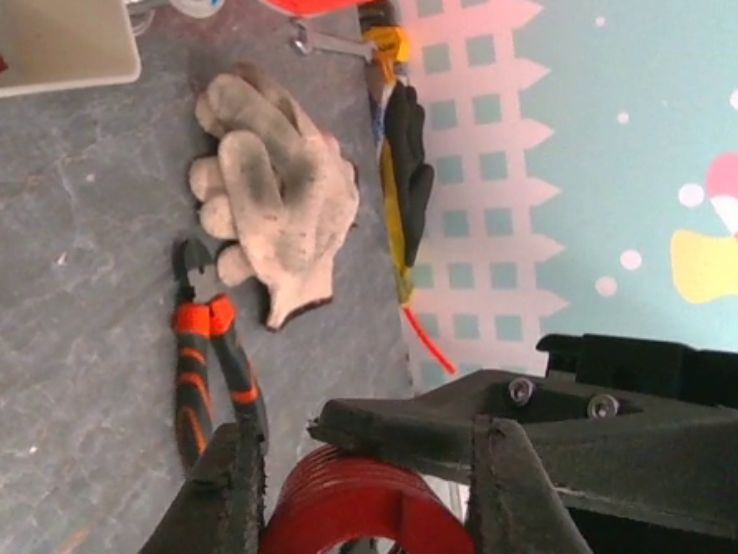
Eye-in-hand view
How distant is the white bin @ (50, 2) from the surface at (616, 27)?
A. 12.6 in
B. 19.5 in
B.

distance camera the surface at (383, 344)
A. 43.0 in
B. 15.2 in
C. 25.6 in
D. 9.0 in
C.

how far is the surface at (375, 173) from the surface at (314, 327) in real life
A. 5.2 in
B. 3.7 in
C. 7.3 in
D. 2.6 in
C.

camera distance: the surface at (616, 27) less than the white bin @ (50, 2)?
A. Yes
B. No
B.

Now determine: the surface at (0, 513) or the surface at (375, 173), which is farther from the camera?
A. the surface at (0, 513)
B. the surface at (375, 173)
B.

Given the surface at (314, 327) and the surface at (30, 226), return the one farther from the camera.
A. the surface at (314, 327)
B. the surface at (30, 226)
A.

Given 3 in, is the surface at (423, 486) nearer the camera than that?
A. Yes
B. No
B.

